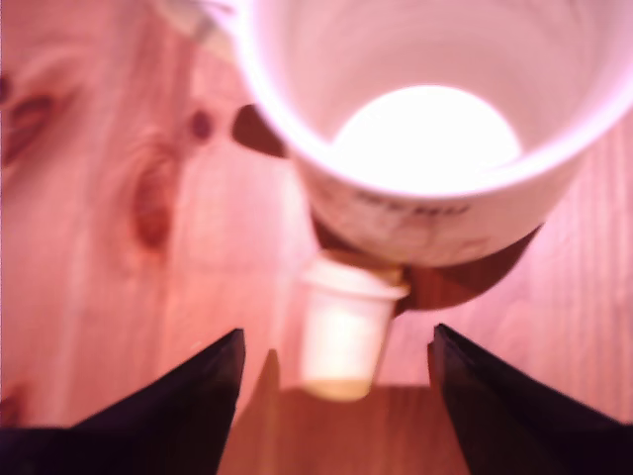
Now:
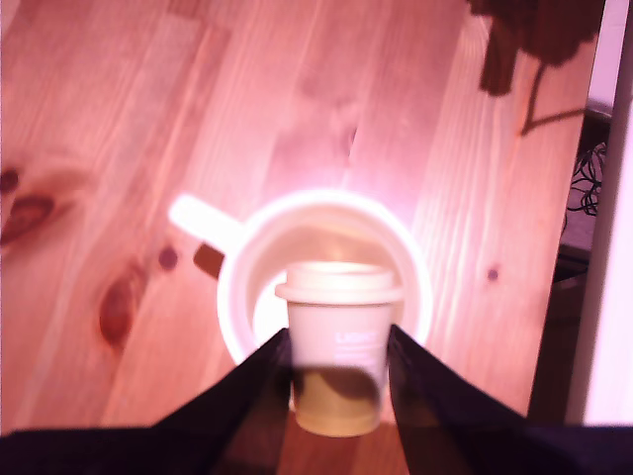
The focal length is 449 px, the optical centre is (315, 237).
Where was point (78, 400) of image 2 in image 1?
[127, 328]
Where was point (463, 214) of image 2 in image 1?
out of view
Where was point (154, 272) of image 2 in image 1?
[188, 147]
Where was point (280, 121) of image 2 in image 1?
out of view
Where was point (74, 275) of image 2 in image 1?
[93, 176]
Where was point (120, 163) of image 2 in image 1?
[120, 29]
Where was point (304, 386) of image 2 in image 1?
moved
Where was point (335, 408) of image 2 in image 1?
moved
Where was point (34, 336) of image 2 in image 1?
[60, 262]
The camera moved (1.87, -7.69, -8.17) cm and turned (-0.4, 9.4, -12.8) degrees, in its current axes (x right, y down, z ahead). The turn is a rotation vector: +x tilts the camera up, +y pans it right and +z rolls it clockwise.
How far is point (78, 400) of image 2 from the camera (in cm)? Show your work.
Match in image 1: (127, 328)
Lens distortion: small
Without the rotation = (127, 328) rotated by (0.4, -9.4, 12.8) degrees = (17, 276)
Shift in y = 276 - 400 = -124 px
Pixels from centre = 276 - 237 = 39 px
Depth = (focal length · move down - pixels from centre · move ahead) / shift = (449 · (-7.69) - 39 · (-8.17)) / (-124) = (-3452.81 - (-318.63)) / (-124) = -3134.18 / (-124) = 25.3 cm
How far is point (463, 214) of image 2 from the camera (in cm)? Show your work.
Match in image 1: out of view, so can't triangulate
Depth by eye ≈ 27.3 cm
